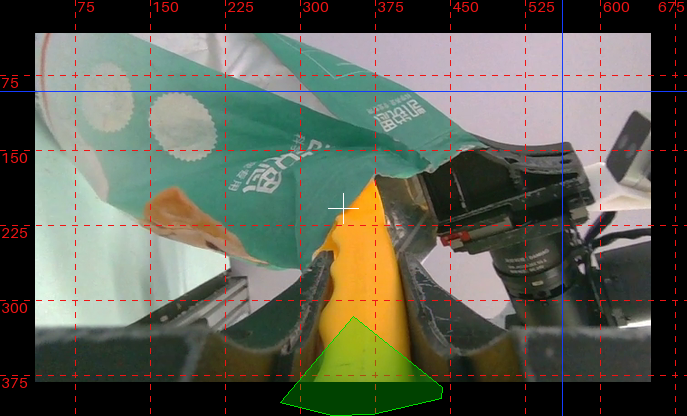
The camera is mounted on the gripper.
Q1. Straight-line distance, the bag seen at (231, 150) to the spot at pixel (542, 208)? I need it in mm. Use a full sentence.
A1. The 3D distance between the bag seen at (231, 150) and the spot at pixel (542, 208) comes to 201 mm.

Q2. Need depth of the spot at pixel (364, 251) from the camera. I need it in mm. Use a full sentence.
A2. The estimated depth of the spot at pixel (364, 251) from the camera is 128 mm.

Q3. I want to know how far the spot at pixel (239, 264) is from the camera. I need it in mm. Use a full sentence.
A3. From the viewpoint of this photo, the spot at pixel (239, 264) is 845 mm away.

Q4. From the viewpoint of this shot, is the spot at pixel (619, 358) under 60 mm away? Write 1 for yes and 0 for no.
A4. 1

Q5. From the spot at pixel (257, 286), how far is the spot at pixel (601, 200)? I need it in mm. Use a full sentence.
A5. Taking depth into account, the spot at pixel (257, 286) and the spot at pixel (601, 200) are 725 mm apart.

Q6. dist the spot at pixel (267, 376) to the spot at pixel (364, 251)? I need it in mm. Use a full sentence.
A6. The vector from the spot at pixel (267, 376) to the spot at pixel (364, 251) has a length of 80 mm.

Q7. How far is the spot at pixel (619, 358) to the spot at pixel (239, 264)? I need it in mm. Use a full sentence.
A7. The straight-line distance between the spot at pixel (619, 358) and the spot at pixel (239, 264) is 856 mm.

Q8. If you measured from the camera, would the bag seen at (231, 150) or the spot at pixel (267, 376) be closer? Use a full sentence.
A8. Of the bag seen at (231, 150) and the spot at pixel (267, 376), the camera is closer to the spot at pixel (267, 376).

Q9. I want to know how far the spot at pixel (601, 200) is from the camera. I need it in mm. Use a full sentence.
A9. The distance between the camera and the spot at pixel (601, 200) comes out to 234 mm.

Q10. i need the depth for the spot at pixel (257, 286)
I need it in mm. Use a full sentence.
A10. The depth of the spot at pixel (257, 286) is 847 mm.

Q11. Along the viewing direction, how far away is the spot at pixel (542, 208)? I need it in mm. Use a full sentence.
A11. The camera sees the spot at pixel (542, 208) at a depth of 246 mm.

